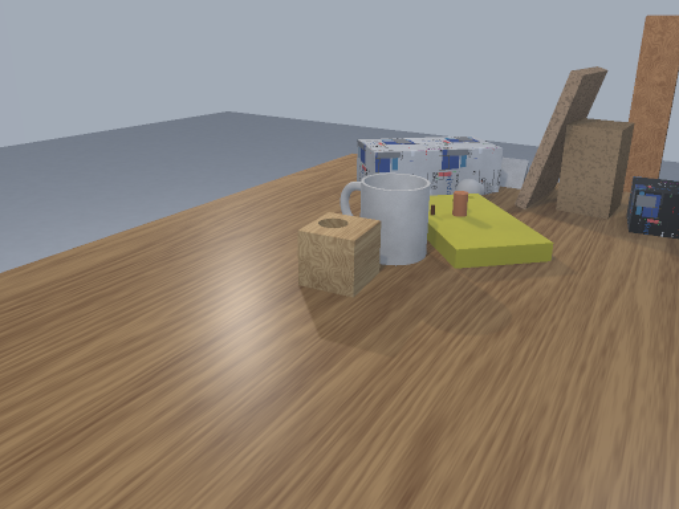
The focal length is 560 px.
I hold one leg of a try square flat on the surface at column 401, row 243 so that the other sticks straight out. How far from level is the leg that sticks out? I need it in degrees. 0
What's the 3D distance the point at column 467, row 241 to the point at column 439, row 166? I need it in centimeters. 24.1
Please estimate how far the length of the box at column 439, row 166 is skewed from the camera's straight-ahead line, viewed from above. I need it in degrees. 77
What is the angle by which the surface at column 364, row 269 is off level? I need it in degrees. 90
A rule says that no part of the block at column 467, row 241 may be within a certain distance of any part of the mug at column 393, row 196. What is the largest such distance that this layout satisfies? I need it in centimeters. 1.4
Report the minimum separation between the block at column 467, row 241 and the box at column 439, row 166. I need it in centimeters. 6.1
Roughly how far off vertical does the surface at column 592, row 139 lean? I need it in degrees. 0
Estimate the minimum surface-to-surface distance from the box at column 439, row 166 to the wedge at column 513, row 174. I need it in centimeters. 1.4
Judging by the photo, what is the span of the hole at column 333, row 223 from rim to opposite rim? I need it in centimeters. 2.8
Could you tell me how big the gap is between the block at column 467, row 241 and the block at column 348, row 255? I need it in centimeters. 7.7
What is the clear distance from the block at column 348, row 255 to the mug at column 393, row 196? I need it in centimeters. 2.1
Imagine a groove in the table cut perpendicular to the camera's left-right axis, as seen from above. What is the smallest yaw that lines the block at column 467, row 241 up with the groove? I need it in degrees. 11
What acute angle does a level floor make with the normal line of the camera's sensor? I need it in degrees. 22
